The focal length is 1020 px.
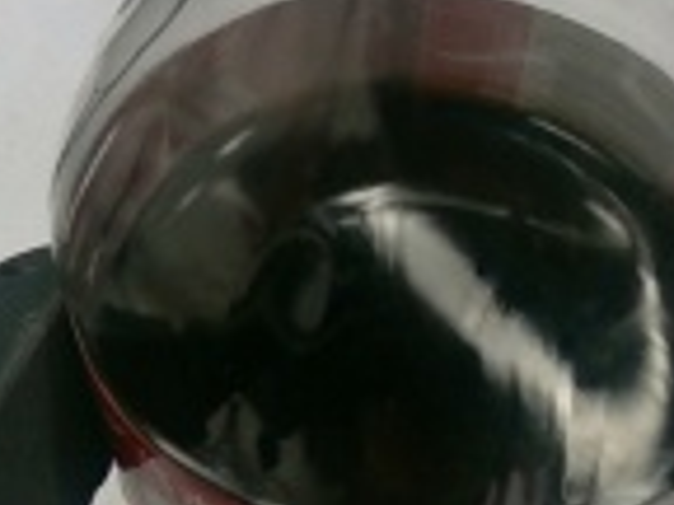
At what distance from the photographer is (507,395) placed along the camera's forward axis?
69mm

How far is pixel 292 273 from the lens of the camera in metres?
0.069

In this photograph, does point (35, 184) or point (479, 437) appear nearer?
point (479, 437)

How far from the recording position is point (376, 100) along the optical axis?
0.220 ft

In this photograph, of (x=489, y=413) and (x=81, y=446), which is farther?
(x=81, y=446)

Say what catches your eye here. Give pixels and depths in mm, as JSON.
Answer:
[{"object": "bottle", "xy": [428, 320], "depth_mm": 68}]

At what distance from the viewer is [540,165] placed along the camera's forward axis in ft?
0.220

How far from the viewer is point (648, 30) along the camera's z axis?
2.59 inches

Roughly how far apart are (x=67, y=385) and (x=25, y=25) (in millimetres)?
223

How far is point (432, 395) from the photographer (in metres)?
0.069

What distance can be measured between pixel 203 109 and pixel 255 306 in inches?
0.56

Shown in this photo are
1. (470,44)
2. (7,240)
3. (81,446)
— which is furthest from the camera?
(7,240)

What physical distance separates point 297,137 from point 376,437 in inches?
0.83

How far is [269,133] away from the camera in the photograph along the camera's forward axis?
69 millimetres

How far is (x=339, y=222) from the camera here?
6.8 cm

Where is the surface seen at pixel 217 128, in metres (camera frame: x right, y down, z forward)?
(-0.008, -0.009, 0.071)

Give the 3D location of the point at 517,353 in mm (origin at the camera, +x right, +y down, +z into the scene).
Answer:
(12, 7, 68)
